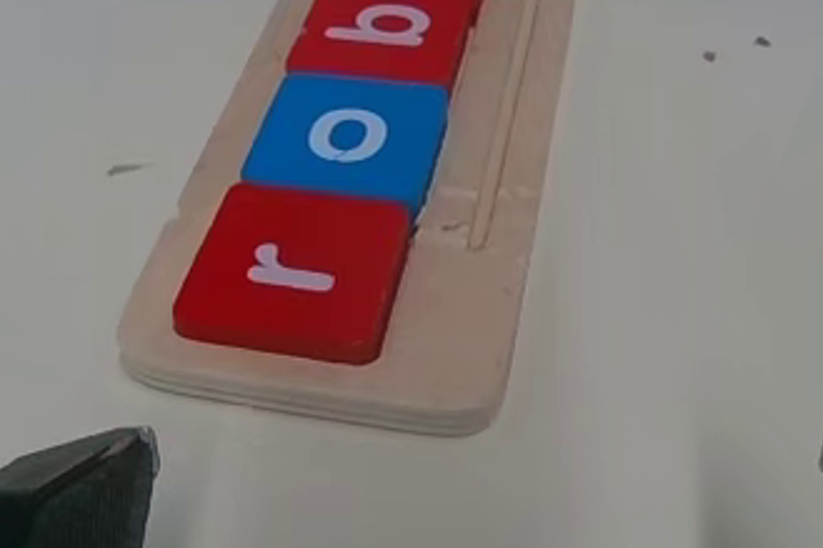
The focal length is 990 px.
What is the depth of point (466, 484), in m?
0.15
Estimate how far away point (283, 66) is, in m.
0.20
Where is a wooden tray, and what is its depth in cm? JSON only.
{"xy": [439, 379], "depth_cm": 15.3}
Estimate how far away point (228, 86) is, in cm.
20.2
